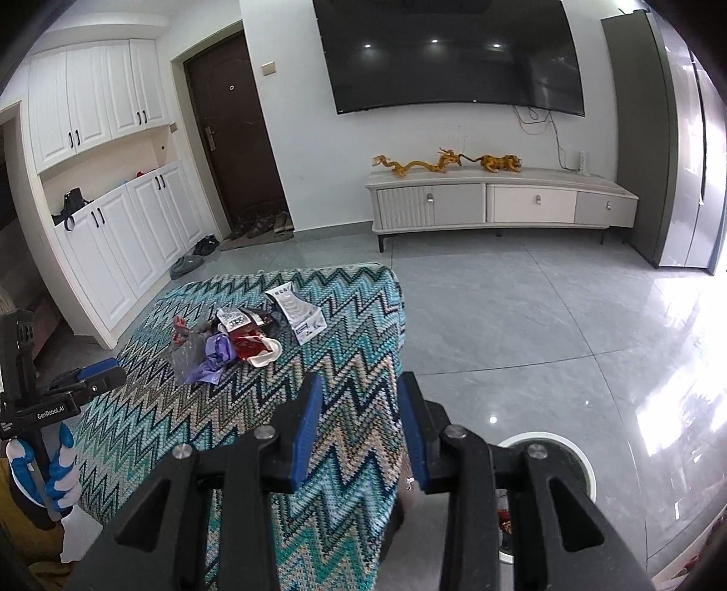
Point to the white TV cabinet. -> (500,205)
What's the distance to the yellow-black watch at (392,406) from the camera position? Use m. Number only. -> Not in view.
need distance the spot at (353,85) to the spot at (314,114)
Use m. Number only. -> 0.31
